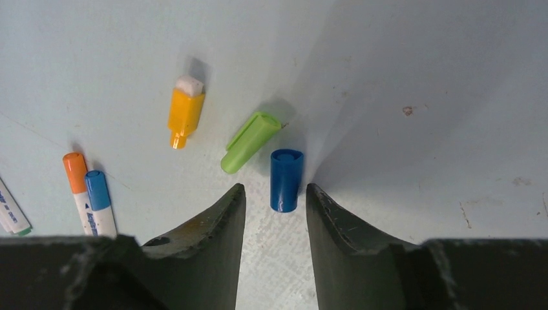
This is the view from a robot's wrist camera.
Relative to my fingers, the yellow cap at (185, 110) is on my left.
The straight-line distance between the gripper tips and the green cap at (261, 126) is four centimetres.
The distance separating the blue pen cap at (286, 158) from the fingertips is two centimetres.
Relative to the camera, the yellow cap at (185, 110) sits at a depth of fourteen centimetres.
